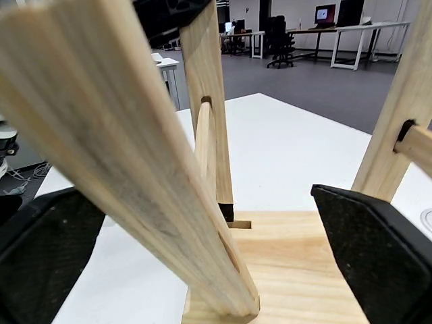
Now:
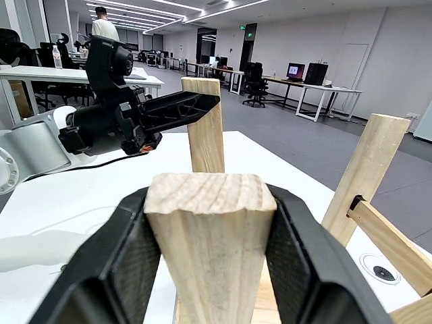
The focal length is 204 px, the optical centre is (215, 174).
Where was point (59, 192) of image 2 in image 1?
hidden
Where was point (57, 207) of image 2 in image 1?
hidden
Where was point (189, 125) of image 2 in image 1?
moved
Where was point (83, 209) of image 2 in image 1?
hidden
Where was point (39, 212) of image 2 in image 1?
hidden
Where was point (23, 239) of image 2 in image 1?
hidden
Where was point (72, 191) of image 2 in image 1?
hidden
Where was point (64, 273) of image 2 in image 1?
on the gripper
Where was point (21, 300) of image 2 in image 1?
hidden
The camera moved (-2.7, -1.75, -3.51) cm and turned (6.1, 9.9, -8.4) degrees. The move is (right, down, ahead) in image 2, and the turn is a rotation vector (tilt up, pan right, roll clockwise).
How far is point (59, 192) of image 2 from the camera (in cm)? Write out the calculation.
Same point in image 1: hidden, so can't triangulate
Estimated depth ≈ 39.2 cm
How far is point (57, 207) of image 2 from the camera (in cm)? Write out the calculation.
Same point in image 1: hidden, so can't triangulate
Estimated depth ≈ 35.7 cm
